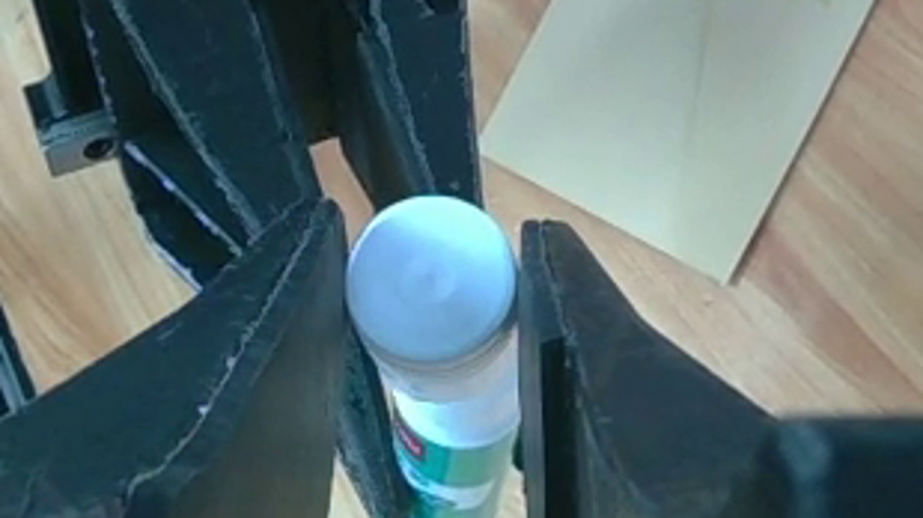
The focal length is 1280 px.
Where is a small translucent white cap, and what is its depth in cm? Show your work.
Pixel: (427, 272)
Edge pixels: (430, 197), (430, 364)
Size in the image = 364 - 197 = 167 px
Physical size: about 1.8 cm
Distance from the camera = focal length * physical size / size in the image = 1280 * 1.8 / 167 = 13.8 cm
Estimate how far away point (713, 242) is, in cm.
40.0
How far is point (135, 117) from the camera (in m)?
0.215
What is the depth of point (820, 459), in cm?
3.4
